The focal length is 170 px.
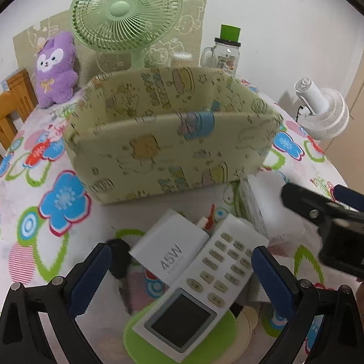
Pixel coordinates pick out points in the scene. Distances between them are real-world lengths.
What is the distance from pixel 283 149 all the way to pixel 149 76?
0.821ft

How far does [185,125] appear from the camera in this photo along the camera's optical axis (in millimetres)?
118

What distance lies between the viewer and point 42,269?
12.3cm

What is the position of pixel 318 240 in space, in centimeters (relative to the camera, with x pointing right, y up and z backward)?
(18.3, -7.3, -16.6)

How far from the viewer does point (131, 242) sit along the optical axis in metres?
0.157

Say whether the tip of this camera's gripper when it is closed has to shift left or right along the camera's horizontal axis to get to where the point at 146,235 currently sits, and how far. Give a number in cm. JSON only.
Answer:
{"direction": "left", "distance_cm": 2.8}

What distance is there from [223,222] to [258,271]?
0.170ft

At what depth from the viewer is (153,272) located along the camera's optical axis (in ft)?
0.390

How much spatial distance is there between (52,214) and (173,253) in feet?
0.514

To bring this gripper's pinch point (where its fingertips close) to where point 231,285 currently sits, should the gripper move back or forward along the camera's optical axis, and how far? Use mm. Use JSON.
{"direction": "back", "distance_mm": 23}

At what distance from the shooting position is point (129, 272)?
0.455 ft

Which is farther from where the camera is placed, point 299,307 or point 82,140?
point 82,140

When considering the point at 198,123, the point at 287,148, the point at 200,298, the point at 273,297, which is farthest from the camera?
the point at 287,148

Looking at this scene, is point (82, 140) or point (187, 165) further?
point (187, 165)

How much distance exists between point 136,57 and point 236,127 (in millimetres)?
365

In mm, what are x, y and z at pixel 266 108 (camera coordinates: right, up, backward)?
(89, 80, -156)

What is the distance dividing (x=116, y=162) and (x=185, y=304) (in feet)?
0.384

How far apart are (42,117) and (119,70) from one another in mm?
268

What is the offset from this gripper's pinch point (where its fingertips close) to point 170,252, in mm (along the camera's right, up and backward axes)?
(-8, -11, -3)

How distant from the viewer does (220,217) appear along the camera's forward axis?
180 millimetres

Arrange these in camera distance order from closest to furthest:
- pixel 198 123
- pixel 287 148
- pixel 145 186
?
1. pixel 198 123
2. pixel 145 186
3. pixel 287 148

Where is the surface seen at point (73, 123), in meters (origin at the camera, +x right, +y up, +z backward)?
(-0.087, 0.049, -0.114)

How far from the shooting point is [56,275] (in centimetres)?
12.3

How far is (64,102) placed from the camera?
349 mm

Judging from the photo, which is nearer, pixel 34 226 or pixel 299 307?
pixel 299 307

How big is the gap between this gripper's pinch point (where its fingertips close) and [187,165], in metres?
0.067

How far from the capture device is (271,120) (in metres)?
0.137
